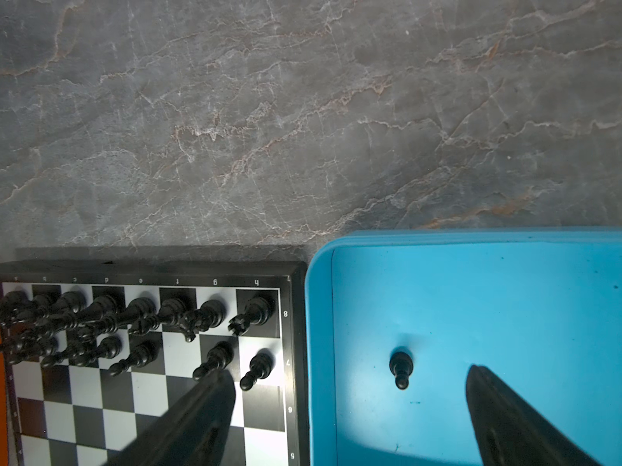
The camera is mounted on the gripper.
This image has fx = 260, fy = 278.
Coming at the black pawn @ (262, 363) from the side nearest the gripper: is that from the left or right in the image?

right

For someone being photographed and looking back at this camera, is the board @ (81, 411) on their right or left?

right

